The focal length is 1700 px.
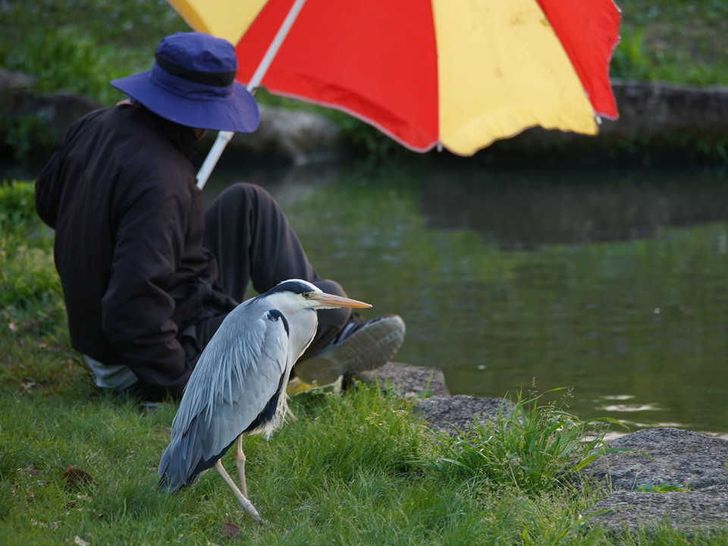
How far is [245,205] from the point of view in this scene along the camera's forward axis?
7.28 m

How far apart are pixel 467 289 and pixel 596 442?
20.7ft

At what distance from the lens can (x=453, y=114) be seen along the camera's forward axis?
780 centimetres

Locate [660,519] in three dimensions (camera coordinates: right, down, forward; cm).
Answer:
(81, 67, 466)

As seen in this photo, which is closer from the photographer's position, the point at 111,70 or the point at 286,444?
the point at 286,444

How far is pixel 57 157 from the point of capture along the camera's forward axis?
22.7ft

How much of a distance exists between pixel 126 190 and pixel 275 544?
2014 millimetres

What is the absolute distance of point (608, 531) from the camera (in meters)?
4.64

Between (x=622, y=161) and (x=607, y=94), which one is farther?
(x=622, y=161)

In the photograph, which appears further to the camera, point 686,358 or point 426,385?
point 686,358

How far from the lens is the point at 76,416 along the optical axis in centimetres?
637

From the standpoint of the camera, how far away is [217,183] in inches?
842

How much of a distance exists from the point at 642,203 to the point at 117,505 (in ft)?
45.1

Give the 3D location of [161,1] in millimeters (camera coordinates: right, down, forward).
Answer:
(-3840, -5166, 32281)

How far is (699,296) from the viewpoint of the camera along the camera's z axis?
11227mm

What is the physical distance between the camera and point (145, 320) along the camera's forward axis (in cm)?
617

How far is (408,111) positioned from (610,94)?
3.17 feet

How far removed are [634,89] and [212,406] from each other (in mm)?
18409

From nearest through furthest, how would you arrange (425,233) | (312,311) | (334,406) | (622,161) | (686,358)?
(312,311) → (334,406) → (686,358) → (425,233) → (622,161)

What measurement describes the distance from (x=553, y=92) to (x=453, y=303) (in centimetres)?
391

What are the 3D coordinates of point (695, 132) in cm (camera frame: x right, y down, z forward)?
(441, -188, 2266)

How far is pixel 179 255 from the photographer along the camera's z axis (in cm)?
648

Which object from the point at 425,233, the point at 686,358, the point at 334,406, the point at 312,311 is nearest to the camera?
the point at 312,311
